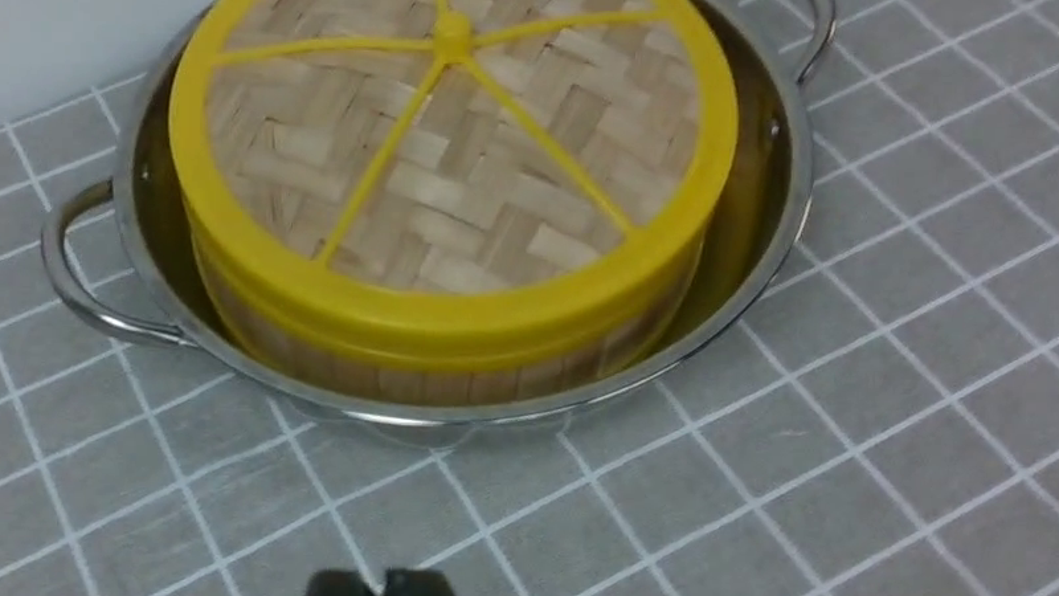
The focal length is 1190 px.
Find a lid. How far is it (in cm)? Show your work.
Location: (457, 96)
Edges: (170, 110), (733, 142)
Size in the image = √((733 - 170)² + (142 - 110)²) = 564 px
Actual size ≈ 20.8 cm
Distance = focal length × actual size / size in the image = 1190 × 20.8 / 564 = 43.9 cm
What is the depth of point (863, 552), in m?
0.436
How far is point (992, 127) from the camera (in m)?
0.549
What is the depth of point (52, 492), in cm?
47.4
